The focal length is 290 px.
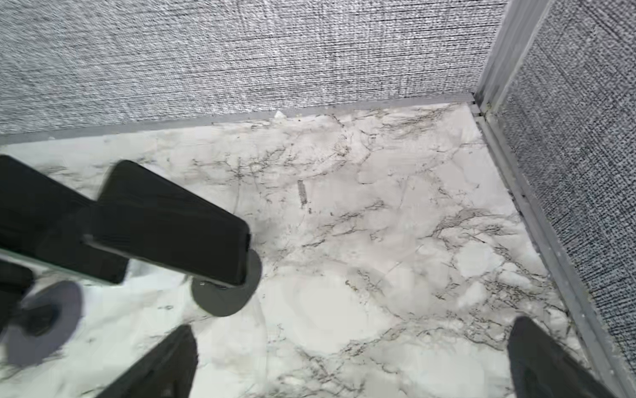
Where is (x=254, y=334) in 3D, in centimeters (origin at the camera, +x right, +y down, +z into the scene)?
(-6.8, 13.8, 32.7)

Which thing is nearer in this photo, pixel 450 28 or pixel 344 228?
pixel 344 228

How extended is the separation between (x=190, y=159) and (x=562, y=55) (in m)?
0.549

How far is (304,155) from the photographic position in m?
0.444

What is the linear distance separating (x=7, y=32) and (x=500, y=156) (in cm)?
74.5

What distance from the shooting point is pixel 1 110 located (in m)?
0.528

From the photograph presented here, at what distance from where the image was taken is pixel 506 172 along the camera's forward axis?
40.5 centimetres

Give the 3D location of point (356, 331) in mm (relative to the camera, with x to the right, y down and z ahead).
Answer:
(43, 134, 317)

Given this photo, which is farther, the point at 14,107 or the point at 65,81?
the point at 14,107

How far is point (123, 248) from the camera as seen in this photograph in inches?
8.78

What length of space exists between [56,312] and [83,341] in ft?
0.176

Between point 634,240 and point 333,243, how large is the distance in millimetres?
329

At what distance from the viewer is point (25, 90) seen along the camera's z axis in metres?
0.498

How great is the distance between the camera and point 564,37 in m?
0.340

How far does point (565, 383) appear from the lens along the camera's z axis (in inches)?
2.51

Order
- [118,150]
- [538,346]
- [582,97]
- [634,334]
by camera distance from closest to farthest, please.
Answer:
[538,346] → [634,334] → [582,97] → [118,150]

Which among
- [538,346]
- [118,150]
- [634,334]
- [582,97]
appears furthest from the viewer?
[118,150]

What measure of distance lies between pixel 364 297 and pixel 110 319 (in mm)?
293

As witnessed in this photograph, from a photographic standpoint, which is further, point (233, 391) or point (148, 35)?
point (148, 35)

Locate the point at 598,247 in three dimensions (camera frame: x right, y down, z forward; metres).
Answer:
(0.340, 0.055, 0.326)

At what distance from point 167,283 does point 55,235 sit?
0.120 meters

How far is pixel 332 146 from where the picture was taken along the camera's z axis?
1.470ft

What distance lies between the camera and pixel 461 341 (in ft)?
0.991
